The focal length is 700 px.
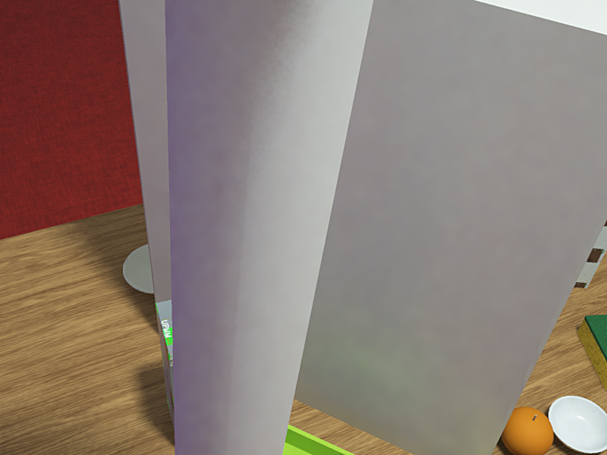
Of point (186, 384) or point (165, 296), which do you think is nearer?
point (186, 384)

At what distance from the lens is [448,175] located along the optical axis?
59.1 cm

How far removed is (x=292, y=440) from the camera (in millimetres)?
856

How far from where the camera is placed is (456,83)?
53.6cm

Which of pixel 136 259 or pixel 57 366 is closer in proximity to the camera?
pixel 57 366

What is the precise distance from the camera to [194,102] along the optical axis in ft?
0.808

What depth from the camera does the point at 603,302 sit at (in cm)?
107.7

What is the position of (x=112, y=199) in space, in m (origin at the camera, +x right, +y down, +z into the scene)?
(-0.597, -0.087, 2.193)

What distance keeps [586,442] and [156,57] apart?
701mm

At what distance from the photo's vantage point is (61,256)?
1073mm

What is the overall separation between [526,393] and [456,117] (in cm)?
53.2

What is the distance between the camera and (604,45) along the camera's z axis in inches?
18.52

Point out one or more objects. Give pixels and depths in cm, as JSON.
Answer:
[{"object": "bowl", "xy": [579, 424], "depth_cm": 91.2}]

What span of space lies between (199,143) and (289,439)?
26.31 inches

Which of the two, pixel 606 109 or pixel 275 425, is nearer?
pixel 275 425

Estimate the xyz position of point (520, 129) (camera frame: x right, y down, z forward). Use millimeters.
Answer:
(165, -75, 536)

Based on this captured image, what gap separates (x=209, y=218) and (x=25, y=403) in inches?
28.36

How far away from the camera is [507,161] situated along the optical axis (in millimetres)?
558
